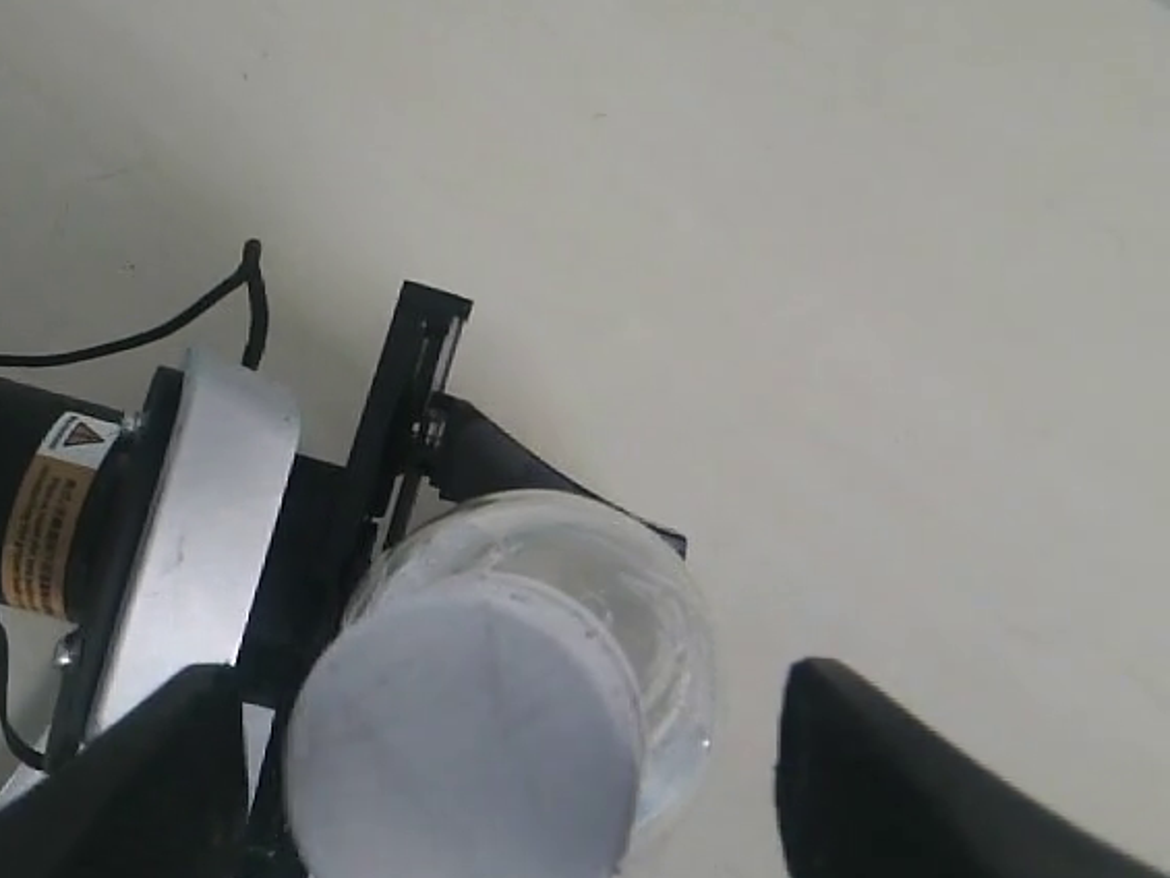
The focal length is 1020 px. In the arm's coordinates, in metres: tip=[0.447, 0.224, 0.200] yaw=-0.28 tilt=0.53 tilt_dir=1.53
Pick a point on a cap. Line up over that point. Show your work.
Cap: pixel (466, 767)
Spot straight below the gripper: (517, 739)
Gap right in the image ≈ -0.004 m
Gap up in the image ≈ -0.001 m
Image right, in the arm's axes = (cos(yaw), sin(yaw)) = (cos(-0.28), sin(-0.28)) = (0.961, -0.276)
Image up, in the arm's axes = (-sin(yaw), cos(yaw)) = (0.276, 0.961)
Move = gap right × image right + gap up × image up = -0.004 × (0.961, -0.276) + (-0.001) × (0.276, 0.961) = (-0.004, 0.000) m
New position = tip + move = (0.447, 0.224) + (-0.004, 0.000) = (0.443, 0.224) m
Distance to move = √((-0.004)² + 0.000²) = 0.004 m
Lined up already (within 0.02 m)? 0.004 < 0.02, so yes
